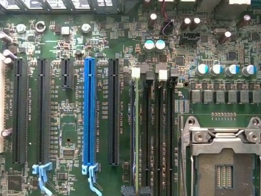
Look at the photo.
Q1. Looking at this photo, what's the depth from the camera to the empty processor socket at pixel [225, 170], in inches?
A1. 7.5 in.

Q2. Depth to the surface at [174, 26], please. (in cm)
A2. 20.3 cm.

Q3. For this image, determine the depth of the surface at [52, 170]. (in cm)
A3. 19.2 cm.

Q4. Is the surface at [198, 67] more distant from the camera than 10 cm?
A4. Yes.

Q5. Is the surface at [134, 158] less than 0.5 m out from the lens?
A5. Yes.

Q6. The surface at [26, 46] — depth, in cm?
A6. 20.1 cm.

